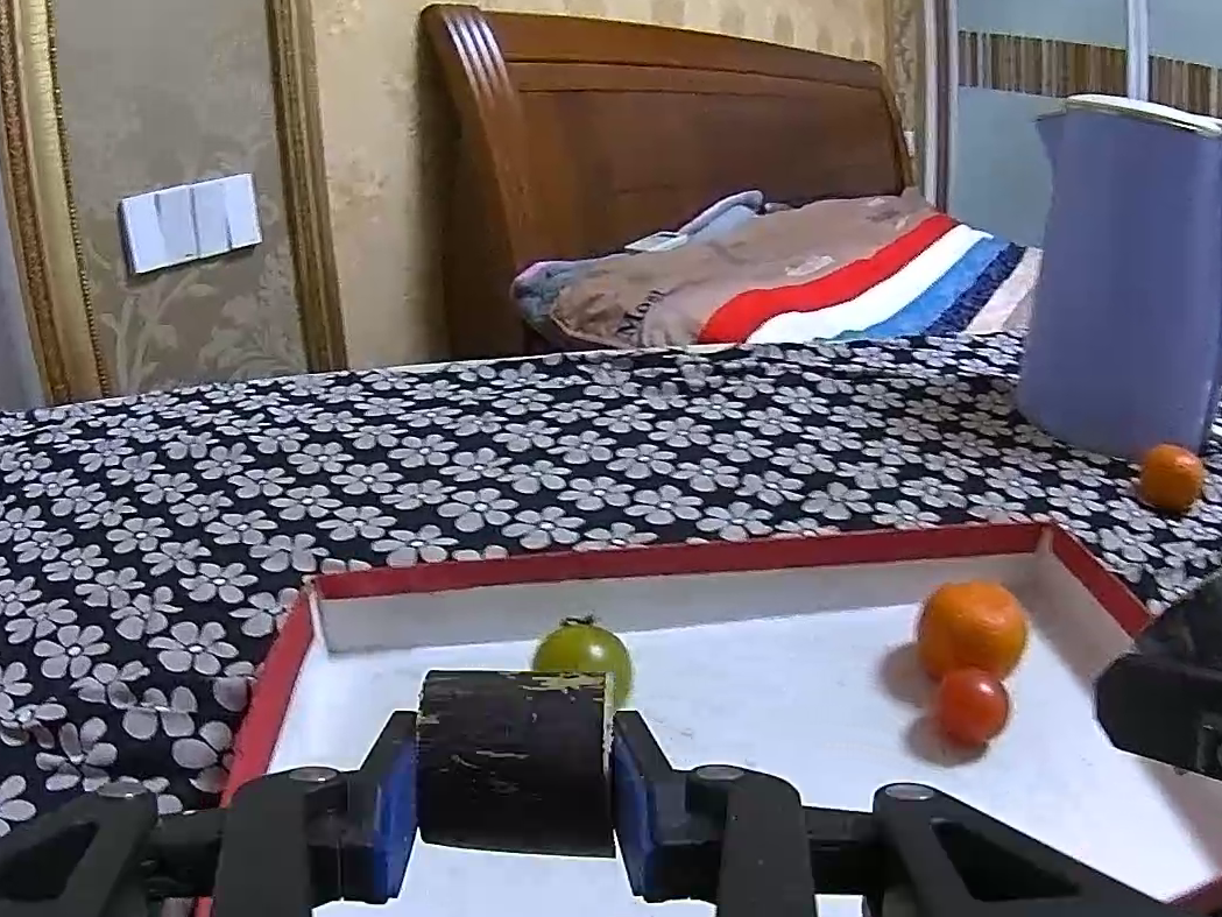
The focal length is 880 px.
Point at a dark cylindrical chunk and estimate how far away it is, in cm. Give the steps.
Pixel: (513, 749)
Edges: (514, 672), (514, 851)
Size in pixels = 851 − 672 = 179 px
Physical size ≈ 3.0 cm
Distance from the camera = focal length × physical size ÷ size in pixels = 880 × 3.0 ÷ 179 = 14.7 cm
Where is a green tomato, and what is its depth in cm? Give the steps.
Pixel: (578, 644)
Edges: (545, 636), (632, 675)
Size in pixels = √((632 − 545)² + (675 − 636)²) = 95 px
Physical size ≈ 3.2 cm
Distance from the camera = focal length × physical size ÷ size in pixels = 880 × 3.2 ÷ 95 = 29.6 cm
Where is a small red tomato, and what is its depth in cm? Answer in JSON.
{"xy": [973, 703], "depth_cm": 25.7}
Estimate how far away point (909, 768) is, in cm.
26.0
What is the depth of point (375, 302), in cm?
121.8
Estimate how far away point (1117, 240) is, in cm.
43.4
